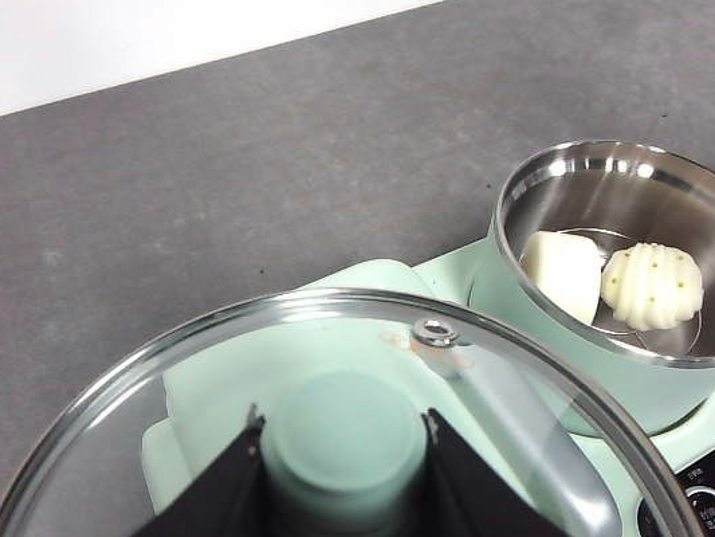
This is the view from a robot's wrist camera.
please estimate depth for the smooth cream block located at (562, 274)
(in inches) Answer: That's 13.5 in.
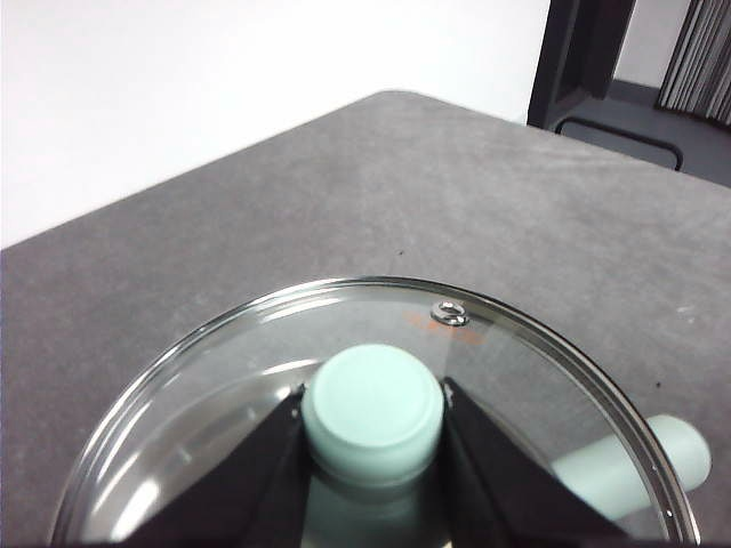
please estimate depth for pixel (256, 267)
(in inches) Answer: That's 19.1 in.
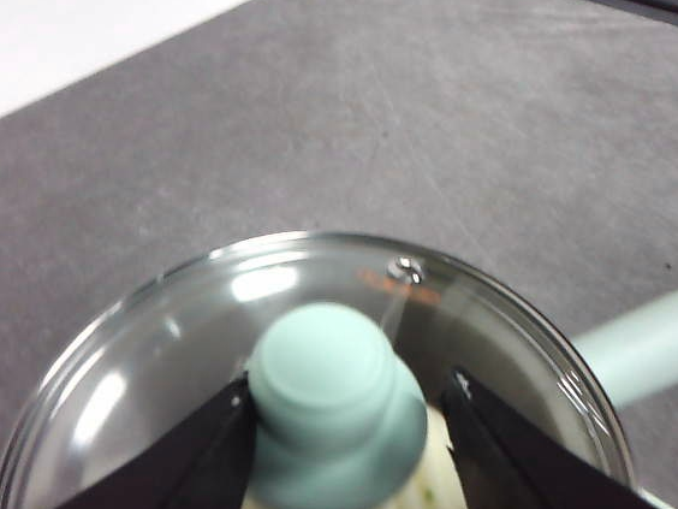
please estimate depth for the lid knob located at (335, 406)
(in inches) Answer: That's 4.3 in.
